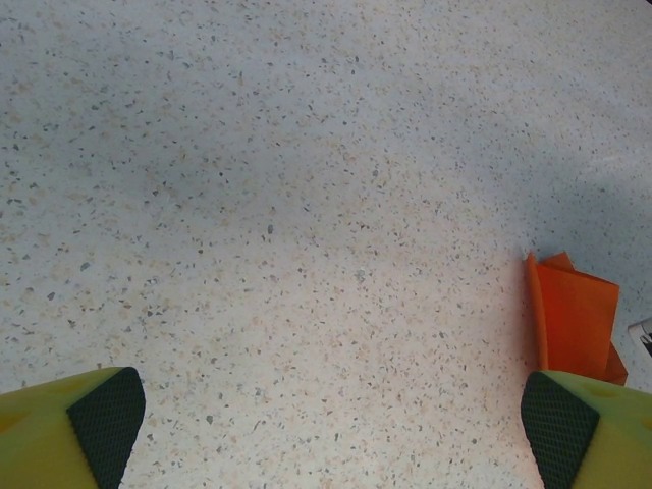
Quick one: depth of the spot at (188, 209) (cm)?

Roughly 21.4 cm.

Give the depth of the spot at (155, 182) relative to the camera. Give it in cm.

Roughly 20.9 cm.

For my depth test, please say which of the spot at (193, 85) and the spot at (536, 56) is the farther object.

The spot at (536, 56).

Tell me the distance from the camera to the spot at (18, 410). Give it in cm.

Roughly 7.0 cm.

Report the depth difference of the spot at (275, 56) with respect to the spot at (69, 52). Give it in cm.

Roughly 5.0 cm.

